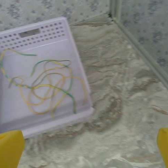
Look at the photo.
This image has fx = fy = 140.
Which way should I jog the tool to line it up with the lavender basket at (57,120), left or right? left
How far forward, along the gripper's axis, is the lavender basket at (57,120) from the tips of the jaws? approx. 6in
